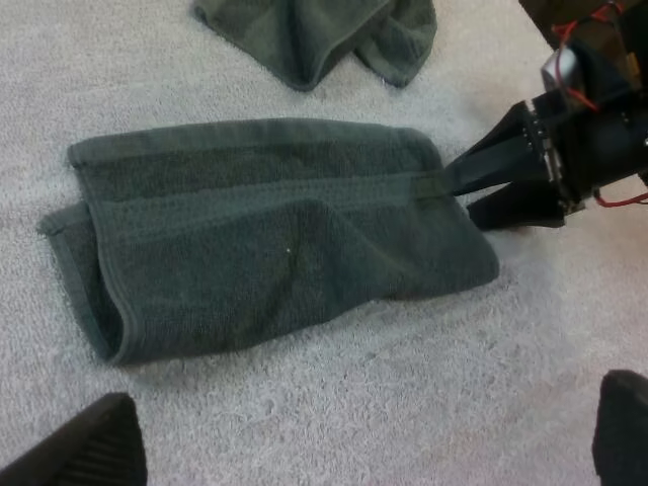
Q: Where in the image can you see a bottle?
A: I'd need a view that shows the bottle, and this one doesn't.
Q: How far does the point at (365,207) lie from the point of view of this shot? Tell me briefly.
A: The point at (365,207) sits about 45.0 cm away.
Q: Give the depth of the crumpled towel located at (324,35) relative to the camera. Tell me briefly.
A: I'd say 48.4 cm.
